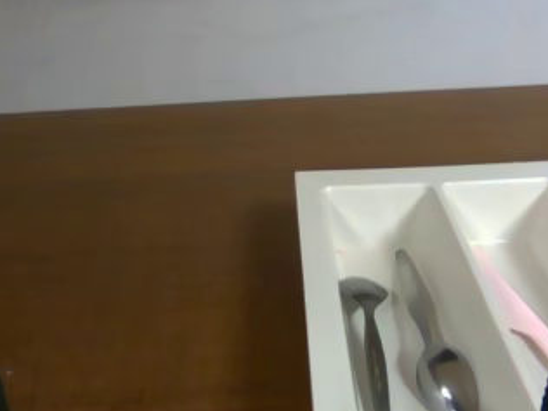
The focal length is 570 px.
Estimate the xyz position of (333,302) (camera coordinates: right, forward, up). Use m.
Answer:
(0.030, 0.283, -0.049)

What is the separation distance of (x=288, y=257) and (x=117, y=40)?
0.32 m

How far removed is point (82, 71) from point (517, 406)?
513 mm

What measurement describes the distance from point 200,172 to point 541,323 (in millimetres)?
294

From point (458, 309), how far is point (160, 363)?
0.554 ft

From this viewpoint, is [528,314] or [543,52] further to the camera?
[543,52]

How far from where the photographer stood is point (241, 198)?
45.5 cm

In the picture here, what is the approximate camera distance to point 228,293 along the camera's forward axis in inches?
14.29

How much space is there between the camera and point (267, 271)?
37.9 cm

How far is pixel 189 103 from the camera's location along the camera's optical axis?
2.007ft

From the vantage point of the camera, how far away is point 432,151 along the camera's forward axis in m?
0.50

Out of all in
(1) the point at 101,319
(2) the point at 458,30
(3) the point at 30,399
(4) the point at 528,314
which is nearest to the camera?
(3) the point at 30,399

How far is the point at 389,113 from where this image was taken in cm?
57.1

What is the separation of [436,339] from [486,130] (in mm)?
283

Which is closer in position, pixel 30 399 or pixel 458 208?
pixel 30 399

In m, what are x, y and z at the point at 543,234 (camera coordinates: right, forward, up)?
(0.179, 0.370, -0.019)

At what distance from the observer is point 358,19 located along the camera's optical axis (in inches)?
22.52

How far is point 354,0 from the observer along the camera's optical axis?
0.56m

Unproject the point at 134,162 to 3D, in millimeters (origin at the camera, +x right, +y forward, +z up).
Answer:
(-126, 512, 40)

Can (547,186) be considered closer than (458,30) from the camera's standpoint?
Yes

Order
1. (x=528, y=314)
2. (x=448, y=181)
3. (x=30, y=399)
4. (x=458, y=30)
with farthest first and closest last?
(x=458, y=30) > (x=448, y=181) > (x=528, y=314) > (x=30, y=399)

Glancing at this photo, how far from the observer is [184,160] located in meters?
0.51

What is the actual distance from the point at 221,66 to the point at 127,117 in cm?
11.1
